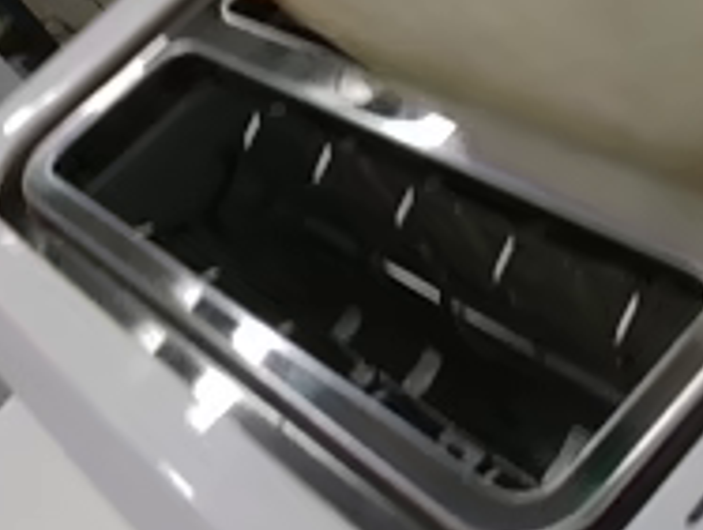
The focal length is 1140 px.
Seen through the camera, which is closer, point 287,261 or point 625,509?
point 625,509

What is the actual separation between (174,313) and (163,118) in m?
0.062

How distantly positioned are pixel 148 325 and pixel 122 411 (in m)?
0.016

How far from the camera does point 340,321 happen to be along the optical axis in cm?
24.1

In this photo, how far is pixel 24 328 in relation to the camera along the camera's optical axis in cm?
19.4

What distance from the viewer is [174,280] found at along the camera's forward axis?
0.186 m

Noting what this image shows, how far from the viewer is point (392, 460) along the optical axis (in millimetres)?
144

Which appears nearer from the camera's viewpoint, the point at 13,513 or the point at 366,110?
the point at 366,110

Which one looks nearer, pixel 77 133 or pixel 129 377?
pixel 129 377

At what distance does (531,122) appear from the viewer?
17.6 centimetres

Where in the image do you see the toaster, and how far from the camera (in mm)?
(201, 513), 153 mm

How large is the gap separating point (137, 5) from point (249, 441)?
0.118 metres

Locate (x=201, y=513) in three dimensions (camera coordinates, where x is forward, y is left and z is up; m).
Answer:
(0.153, 0.020, -0.033)

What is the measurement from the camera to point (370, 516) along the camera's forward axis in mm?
140

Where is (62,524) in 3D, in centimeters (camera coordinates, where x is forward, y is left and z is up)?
(49.3, 12.2, -11.0)

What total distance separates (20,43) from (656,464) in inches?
88.51

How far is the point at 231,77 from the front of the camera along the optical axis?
0.225 m

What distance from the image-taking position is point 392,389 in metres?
0.227
